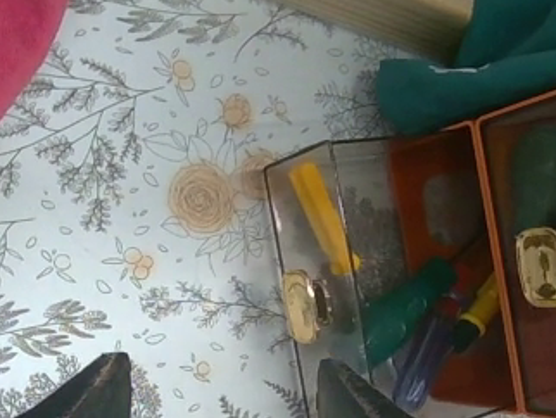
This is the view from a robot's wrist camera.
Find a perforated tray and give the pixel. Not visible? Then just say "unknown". unknown
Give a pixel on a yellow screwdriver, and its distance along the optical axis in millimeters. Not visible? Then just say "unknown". (322,215), 378 mm
